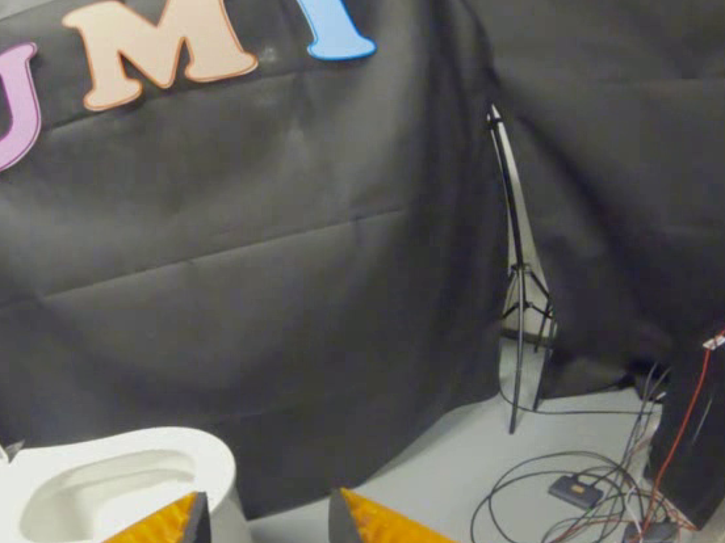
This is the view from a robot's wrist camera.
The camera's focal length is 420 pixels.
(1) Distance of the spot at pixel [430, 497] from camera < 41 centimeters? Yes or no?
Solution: no
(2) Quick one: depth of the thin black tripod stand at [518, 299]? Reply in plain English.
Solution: 103.0 centimeters, roughly.
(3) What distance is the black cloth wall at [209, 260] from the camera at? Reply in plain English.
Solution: I'd estimate 69.7 centimeters.
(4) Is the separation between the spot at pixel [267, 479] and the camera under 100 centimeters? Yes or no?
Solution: yes
